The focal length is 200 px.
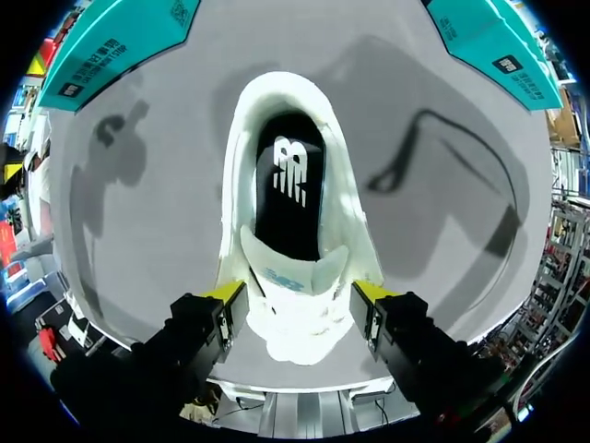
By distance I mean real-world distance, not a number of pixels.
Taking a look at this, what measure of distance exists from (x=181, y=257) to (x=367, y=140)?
26.8 cm

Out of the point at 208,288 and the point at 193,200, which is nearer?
the point at 193,200

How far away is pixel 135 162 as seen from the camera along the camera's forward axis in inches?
7.68

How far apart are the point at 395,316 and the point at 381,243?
0.164 m

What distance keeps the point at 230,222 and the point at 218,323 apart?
66 mm

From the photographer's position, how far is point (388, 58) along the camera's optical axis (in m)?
0.171

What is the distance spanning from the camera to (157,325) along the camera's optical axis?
0.247 m

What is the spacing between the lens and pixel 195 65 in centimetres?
17.2

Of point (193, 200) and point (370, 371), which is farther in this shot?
point (370, 371)

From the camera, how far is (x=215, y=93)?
7.17 inches

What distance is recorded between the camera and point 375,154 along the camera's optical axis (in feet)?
0.642

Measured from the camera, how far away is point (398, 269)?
0.726 ft

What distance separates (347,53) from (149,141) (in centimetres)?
27.3

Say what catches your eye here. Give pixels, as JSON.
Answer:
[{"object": "dark insole", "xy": [287, 185]}]

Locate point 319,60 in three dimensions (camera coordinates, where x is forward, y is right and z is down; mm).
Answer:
(175, 23, -175)

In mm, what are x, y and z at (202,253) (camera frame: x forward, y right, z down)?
(217, -120, 50)

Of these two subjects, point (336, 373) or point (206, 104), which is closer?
point (206, 104)

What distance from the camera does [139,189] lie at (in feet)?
0.663
